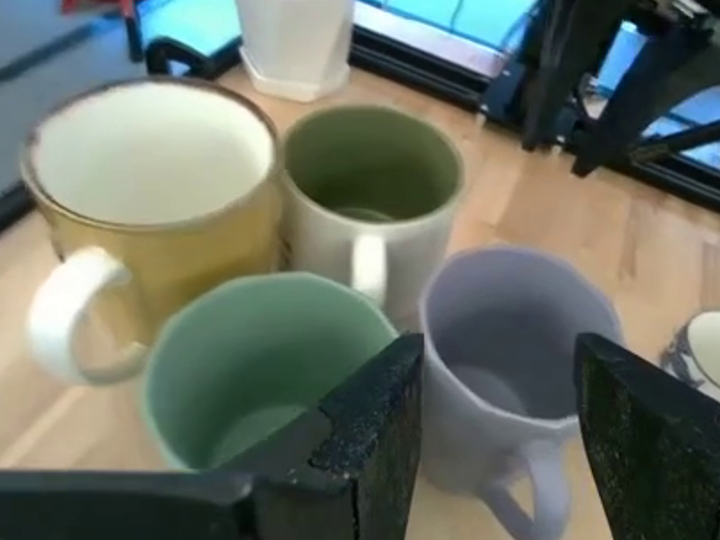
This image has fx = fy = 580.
Looking down from my wrist, is the lavender mug at pixel (519, 346) off to my left? (Y/N)

N

How far ahead of your fingertips is the lavender mug at pixel (519, 346), counting only the way the gripper faces?

approx. 171 mm

